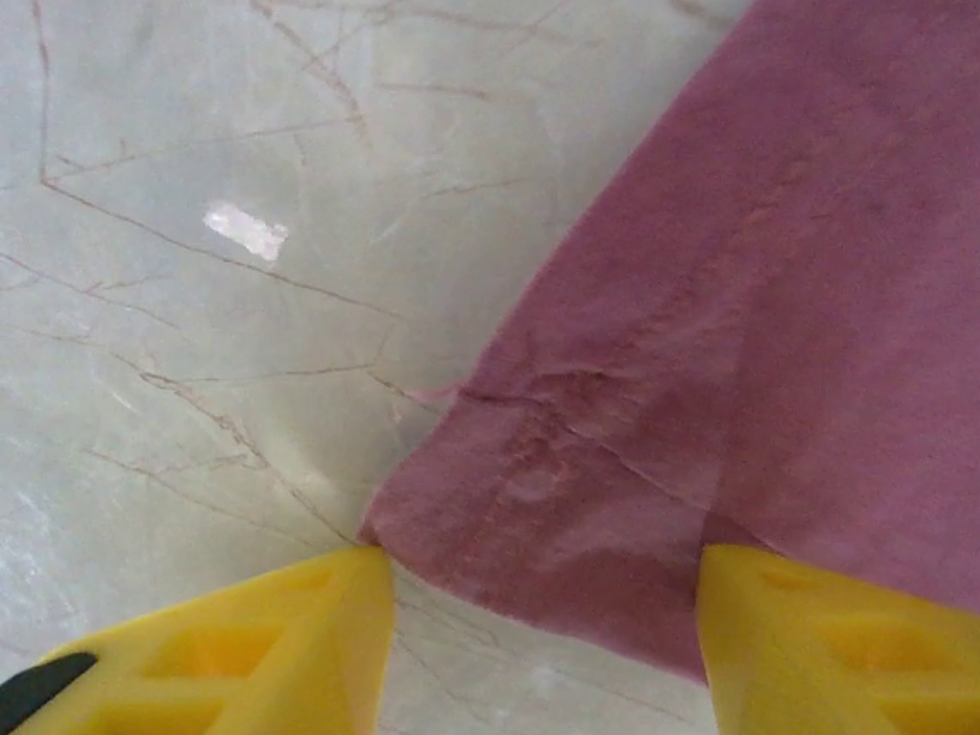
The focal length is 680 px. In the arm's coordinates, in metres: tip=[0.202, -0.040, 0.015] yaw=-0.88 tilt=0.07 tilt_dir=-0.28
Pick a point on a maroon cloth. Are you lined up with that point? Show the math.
Maroon cloth: at (809, 341)
Going straight down, the gripper lands at: (544, 580)
Gap right in the image ≈ 0.031 m
Gap up in the image ≈ 0.036 m
Image right, in the arm's axes = (cos(yaw), sin(yaw)) = (cos(-0.88), sin(-0.88)) = (0.637, -0.771)
Image up, in the arm's axes = (-sin(yaw), cos(yaw)) = (0.771, 0.637)
Move = gap right * image right + gap up * image up = 0.031 * (0.637, -0.771) + 0.036 * (0.771, 0.637) = (0.048, -0.001) m
New position = tip + move = (0.202, -0.040) + (0.048, -0.001) = (0.250, -0.041) m
Length of the move = sqrt(0.048^2 + (-0.001)^2) = 0.048 m
Lined up (within 0.02 m)? 0.048 >= 0.02, so no
